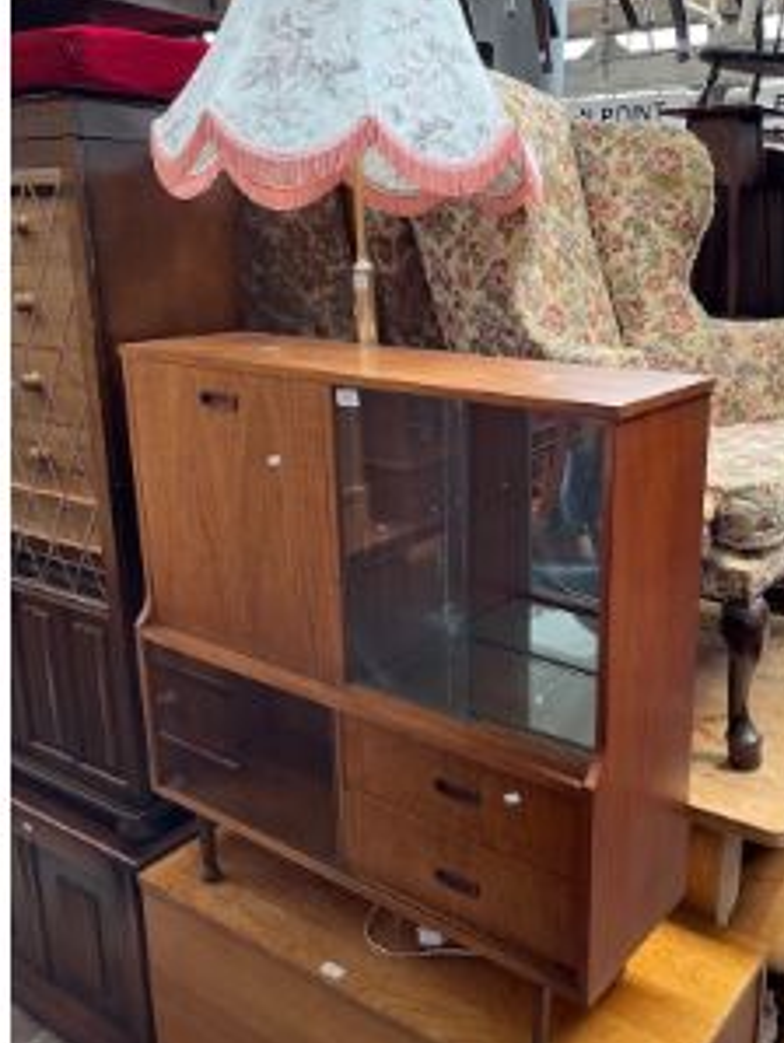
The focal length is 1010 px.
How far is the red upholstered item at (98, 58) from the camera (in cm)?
126.2
